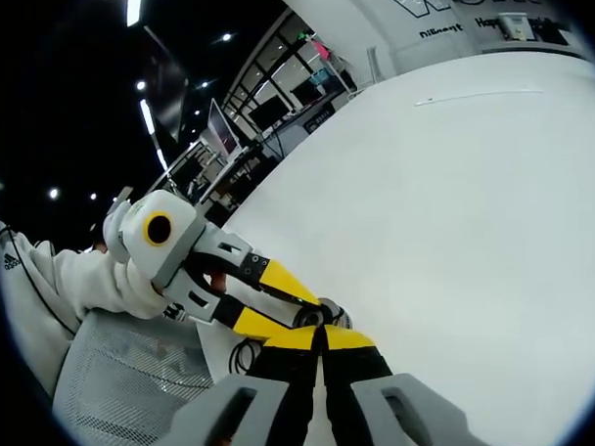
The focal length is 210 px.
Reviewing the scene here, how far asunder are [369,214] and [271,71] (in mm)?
4504

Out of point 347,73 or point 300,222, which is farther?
point 347,73

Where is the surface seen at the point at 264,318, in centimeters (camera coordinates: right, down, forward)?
(-2.3, 6.4, 12.9)

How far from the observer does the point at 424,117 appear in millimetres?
272

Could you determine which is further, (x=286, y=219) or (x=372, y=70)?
(x=372, y=70)

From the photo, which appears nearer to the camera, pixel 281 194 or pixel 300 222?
pixel 300 222

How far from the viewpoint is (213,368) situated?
18.6 centimetres

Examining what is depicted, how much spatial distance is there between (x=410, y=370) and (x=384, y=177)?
0.209 metres

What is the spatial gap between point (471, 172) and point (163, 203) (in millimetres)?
273

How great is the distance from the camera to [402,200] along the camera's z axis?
18.4 cm

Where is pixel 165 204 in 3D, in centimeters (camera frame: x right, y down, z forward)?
(-10.7, -1.5, 14.4)

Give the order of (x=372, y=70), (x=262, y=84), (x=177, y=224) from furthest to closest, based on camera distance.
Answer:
(x=262, y=84), (x=372, y=70), (x=177, y=224)

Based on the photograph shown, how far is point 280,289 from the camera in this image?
0.141 metres

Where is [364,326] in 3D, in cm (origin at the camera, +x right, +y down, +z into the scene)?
(4.5, 7.1, 12.4)

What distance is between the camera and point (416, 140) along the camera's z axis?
0.792 ft

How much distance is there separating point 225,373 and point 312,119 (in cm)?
226.0

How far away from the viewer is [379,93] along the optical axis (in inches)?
24.59

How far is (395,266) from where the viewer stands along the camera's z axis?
0.141 metres

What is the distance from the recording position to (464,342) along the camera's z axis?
7.0 centimetres

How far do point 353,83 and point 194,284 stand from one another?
2.716 meters

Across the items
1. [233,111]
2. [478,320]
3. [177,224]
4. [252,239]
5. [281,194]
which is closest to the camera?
[478,320]

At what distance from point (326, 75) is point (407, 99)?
2358mm

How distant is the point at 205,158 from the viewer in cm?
468.1
